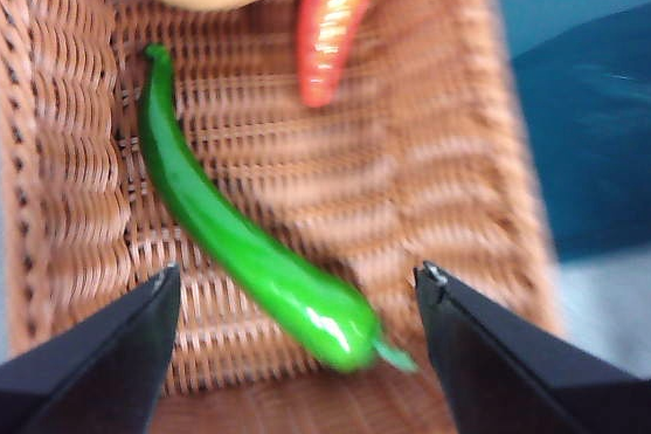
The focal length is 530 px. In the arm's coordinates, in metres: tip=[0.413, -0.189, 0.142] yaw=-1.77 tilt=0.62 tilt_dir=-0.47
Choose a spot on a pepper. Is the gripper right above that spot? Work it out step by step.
Pepper: pixel (239, 238)
Where the gripper would land: (261, 290)
Error right in the picture ≈ -0.009 m
Error up in the picture ≈ 0.022 m
Picture right, in the arm's axes = (cos(yaw), sin(yaw)) = (cos(-1.77), sin(-1.77)) = (-0.198, -0.980)
Picture up, in the arm's axes = (-sin(yaw), cos(yaw)) = (0.980, -0.198)
Move = error right × picture right + error up × picture up = -0.009 × (-0.198, -0.980) + 0.022 × (0.980, -0.198) = (0.023, 0.004) m
New position = tip + move = (0.413, -0.189) + (0.023, 0.004) = (0.436, -0.185) m
Length of the move = √(0.023² + 0.004²) = 0.023 m
Lined up (within 0.02 m)? 0.023 ≥ 0.02, so no
